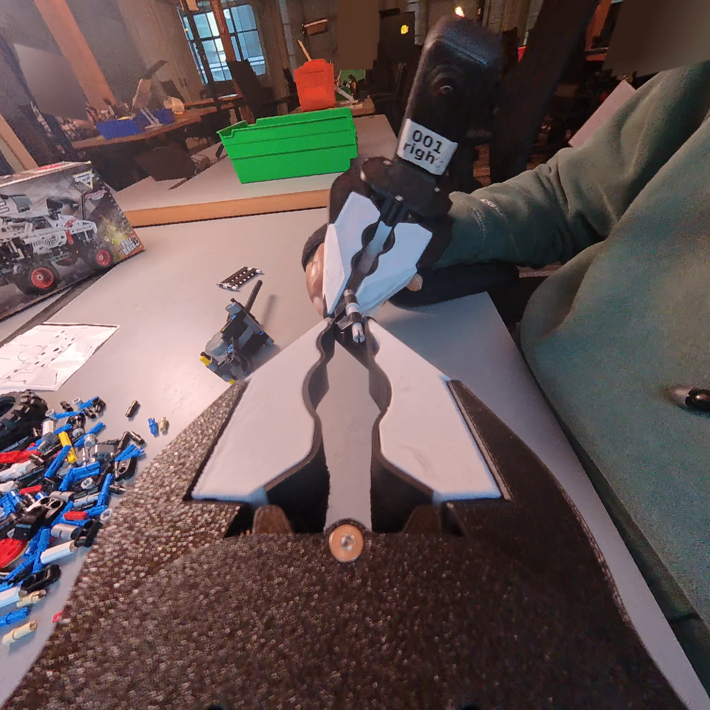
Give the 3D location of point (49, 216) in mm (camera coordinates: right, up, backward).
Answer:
(-445, 202, -434)

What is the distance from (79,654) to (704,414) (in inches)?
9.39

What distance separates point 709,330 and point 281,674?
23.3 cm

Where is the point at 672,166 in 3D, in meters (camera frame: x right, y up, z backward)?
(0.204, 0.121, -0.191)

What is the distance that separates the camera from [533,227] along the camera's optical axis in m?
0.337

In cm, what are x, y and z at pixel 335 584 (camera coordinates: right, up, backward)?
(-0.3, -3.6, -4.7)

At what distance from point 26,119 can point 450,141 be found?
415.6 centimetres

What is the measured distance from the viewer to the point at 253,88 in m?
2.651

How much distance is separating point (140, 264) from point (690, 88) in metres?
0.683

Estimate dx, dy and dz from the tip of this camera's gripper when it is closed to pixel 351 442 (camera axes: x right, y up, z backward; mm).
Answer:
(-3, -81, -74)

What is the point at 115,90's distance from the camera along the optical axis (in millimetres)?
3240

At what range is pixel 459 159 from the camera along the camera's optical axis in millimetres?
864

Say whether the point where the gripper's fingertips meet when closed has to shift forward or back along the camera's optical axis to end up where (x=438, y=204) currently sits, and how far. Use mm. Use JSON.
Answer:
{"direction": "forward", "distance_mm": 69}

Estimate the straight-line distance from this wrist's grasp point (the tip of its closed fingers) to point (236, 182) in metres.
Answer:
0.763

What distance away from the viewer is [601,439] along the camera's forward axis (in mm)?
175

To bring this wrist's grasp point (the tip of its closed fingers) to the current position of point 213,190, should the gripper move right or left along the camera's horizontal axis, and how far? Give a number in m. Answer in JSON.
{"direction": "left", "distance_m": 0.326}

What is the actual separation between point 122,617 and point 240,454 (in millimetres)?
33

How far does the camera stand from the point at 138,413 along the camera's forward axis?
270 millimetres

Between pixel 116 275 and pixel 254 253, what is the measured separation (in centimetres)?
22.8

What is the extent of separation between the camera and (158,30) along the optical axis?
3.737 m

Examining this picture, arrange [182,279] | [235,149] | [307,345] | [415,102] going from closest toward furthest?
[307,345]
[415,102]
[182,279]
[235,149]

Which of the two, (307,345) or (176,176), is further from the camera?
(176,176)

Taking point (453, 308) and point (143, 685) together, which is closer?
point (143, 685)

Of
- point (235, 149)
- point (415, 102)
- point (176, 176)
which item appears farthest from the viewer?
point (176, 176)

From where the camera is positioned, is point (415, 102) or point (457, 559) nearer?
point (457, 559)

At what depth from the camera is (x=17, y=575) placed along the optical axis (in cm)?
17.9

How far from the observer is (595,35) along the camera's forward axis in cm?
324.3
